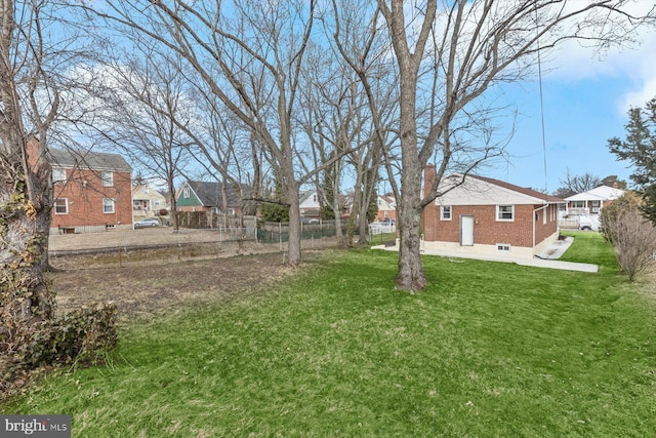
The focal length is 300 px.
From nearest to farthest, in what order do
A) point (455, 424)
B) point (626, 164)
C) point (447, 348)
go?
point (455, 424), point (447, 348), point (626, 164)

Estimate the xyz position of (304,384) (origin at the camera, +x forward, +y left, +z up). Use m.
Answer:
(3.44, 0.27, -1.92)

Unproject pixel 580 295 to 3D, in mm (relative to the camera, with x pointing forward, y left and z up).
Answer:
(7348, -6265, -1906)

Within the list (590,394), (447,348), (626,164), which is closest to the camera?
(590,394)

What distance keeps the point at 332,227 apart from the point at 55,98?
1959 centimetres

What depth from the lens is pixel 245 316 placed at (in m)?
5.63

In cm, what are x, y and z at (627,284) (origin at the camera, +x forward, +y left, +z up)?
(825, -835, -183)

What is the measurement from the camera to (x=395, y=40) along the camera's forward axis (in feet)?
23.4

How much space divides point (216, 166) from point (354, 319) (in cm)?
945

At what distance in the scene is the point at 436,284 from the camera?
25.7 ft

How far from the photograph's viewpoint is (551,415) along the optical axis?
291 centimetres

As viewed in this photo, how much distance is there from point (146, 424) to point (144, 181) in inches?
649

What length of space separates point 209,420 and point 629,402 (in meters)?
4.29

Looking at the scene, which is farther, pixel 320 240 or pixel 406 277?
pixel 320 240

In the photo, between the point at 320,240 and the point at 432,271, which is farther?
the point at 320,240

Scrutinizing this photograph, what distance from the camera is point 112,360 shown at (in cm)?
374

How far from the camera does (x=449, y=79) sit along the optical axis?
7.82 m

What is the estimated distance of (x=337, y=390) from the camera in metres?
3.32

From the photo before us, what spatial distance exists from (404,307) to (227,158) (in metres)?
16.5

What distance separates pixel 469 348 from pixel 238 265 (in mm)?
8218

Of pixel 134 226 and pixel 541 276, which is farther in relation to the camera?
pixel 134 226

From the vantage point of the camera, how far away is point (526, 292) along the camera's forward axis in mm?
7504

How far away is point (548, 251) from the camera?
629 inches
